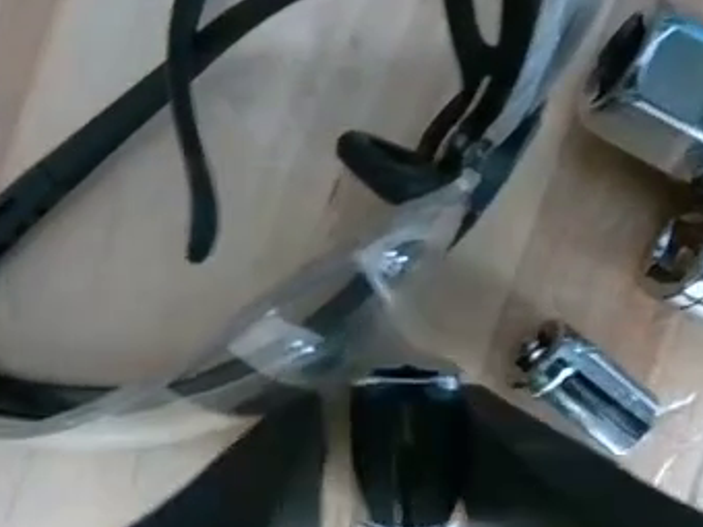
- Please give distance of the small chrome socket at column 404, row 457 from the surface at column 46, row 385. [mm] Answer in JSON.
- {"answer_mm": 54}
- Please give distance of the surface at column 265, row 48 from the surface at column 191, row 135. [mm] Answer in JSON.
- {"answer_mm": 16}
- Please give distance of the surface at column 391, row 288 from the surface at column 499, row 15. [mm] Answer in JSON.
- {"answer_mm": 42}
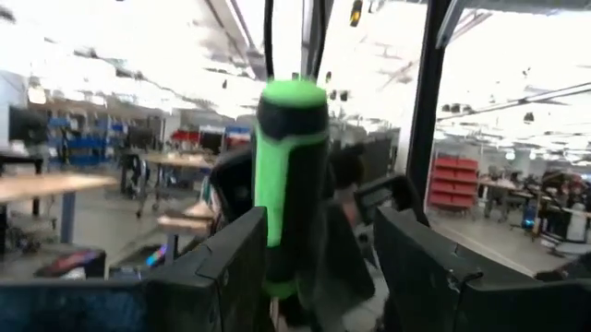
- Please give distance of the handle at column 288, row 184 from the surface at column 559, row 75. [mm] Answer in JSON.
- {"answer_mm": 5075}
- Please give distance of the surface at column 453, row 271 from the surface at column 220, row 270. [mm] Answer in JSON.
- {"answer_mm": 48}
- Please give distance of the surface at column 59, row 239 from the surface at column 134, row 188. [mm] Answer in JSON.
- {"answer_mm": 1762}
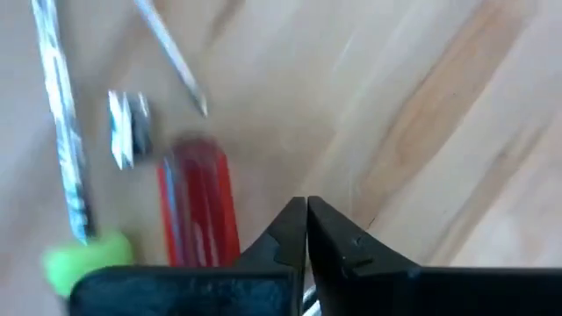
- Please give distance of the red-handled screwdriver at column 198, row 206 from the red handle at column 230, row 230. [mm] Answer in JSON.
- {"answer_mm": 16}
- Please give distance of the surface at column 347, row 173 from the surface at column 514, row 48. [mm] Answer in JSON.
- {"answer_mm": 99}
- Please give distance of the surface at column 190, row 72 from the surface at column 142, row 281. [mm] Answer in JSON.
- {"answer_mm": 86}
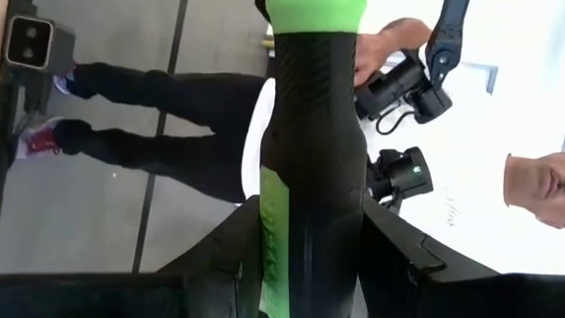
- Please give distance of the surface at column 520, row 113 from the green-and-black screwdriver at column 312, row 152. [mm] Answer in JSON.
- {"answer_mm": 3211}
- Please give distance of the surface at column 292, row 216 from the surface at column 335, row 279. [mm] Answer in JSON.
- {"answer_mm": 22}
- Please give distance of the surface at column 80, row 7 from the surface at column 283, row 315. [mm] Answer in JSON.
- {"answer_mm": 1508}
